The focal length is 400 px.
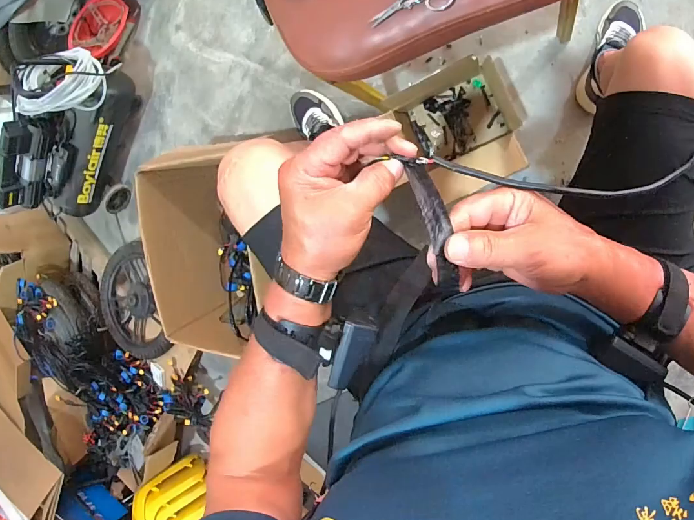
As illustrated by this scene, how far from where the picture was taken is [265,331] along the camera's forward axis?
0.312 metres

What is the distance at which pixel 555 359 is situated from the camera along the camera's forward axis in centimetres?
26.2

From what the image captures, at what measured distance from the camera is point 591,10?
1.941 ft

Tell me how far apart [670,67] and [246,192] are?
0.461 m

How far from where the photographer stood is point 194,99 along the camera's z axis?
1045 millimetres

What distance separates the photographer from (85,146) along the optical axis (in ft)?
3.210

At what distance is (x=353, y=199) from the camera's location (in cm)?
27.3

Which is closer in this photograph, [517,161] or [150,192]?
[517,161]

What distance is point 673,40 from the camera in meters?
0.233

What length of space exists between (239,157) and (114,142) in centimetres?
94.1

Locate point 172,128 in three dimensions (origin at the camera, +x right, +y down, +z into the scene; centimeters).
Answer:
(-55.3, -38.7, 109.5)

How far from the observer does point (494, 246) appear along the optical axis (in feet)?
0.813

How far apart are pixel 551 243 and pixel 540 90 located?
2.042 feet

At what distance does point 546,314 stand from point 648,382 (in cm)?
11.5

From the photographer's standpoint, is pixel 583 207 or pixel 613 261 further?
pixel 583 207

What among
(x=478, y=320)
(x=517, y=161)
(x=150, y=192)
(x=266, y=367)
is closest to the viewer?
(x=266, y=367)

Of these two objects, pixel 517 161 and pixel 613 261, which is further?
pixel 517 161

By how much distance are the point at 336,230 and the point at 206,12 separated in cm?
105.3

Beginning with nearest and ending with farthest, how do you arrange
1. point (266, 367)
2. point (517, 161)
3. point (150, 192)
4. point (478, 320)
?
1. point (266, 367)
2. point (478, 320)
3. point (517, 161)
4. point (150, 192)

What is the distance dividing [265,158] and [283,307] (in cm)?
20.9

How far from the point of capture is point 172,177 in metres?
0.901

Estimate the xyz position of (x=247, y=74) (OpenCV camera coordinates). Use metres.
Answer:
(-0.278, -0.477, 0.941)

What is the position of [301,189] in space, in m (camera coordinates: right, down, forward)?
(-0.032, -0.048, 0.271)
